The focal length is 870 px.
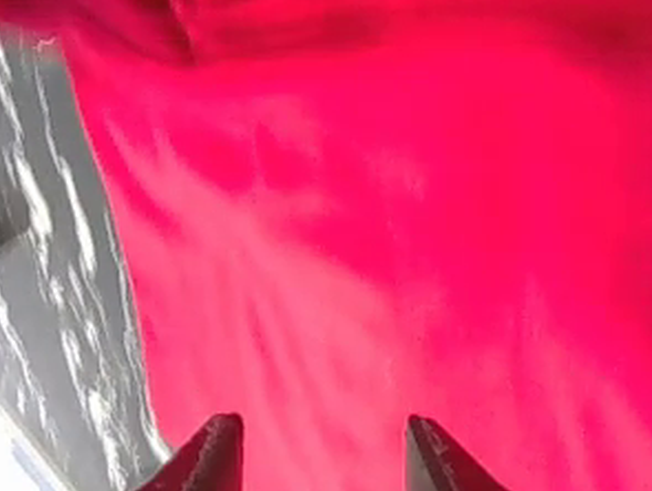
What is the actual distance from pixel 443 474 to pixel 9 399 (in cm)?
68.5

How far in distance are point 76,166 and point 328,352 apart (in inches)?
7.12

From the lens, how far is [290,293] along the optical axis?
224mm

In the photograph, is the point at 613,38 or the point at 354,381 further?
the point at 354,381

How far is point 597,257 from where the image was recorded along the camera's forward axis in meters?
0.141

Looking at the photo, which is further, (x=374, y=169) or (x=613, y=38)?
(x=374, y=169)

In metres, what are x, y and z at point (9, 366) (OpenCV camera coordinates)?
(-0.243, 0.093, 0.659)

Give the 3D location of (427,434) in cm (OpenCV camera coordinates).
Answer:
(1.5, 2.8, 12.7)

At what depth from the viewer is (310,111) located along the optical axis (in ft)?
0.613

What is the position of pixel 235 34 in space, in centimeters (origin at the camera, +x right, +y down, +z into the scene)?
(-2.0, -4.7, 19.9)

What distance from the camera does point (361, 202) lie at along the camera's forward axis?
188mm

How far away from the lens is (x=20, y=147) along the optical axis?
40.7cm

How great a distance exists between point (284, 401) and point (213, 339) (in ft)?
0.117

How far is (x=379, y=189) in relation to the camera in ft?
0.593

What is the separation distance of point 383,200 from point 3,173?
1.064ft

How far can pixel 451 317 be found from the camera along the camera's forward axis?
180 mm

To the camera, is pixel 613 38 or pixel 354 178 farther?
pixel 354 178

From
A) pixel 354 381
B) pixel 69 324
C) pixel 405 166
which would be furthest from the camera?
pixel 69 324

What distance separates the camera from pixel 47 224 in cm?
42.8

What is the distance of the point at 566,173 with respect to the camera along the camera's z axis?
14.0 cm

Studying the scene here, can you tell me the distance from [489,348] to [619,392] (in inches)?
1.27

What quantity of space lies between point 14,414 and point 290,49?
0.651 metres

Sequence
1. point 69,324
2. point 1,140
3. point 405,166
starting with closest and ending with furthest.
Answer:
point 405,166, point 1,140, point 69,324
